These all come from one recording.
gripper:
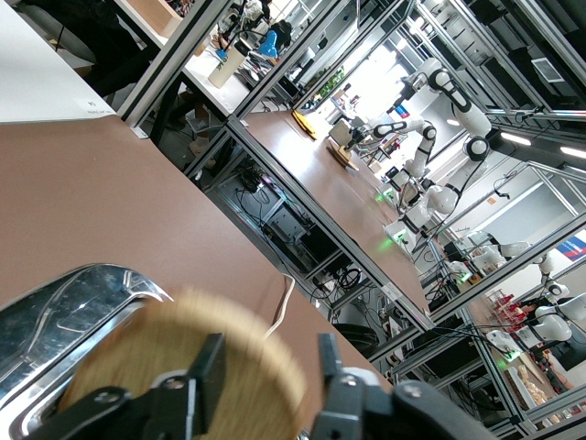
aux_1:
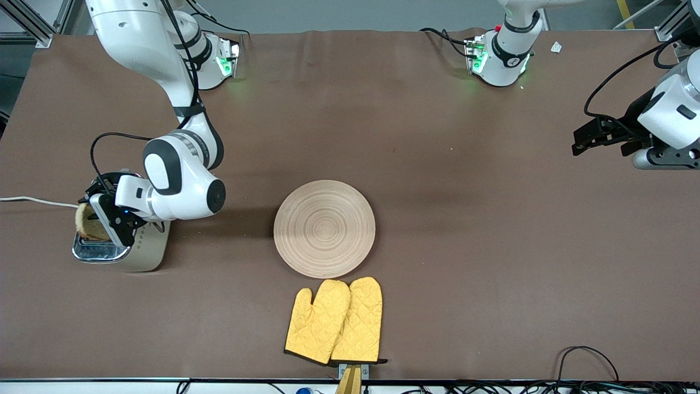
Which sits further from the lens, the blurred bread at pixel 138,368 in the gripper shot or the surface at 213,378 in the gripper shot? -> the blurred bread at pixel 138,368 in the gripper shot
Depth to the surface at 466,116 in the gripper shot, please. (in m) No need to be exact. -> 1.67 meters
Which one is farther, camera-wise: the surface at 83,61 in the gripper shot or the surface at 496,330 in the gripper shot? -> the surface at 496,330 in the gripper shot
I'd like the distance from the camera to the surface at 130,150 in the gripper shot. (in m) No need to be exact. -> 0.69 meters
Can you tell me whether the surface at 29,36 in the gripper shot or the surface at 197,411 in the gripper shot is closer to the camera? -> the surface at 197,411 in the gripper shot
